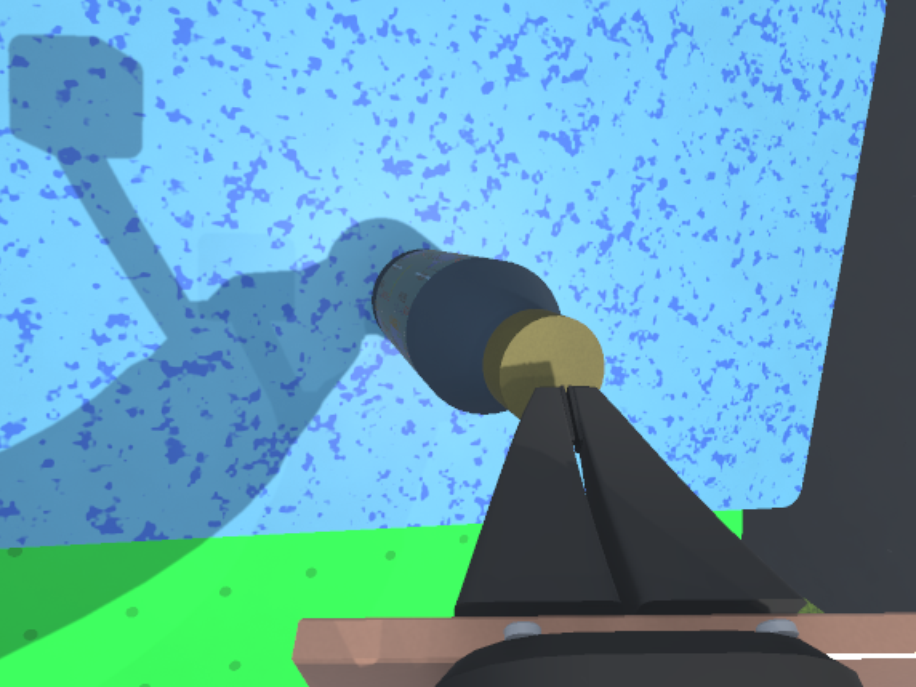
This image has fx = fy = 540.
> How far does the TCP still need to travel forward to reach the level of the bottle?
1.2 inches.
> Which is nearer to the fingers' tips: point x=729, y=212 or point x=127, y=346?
Point x=127, y=346.
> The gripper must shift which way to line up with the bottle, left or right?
Left.
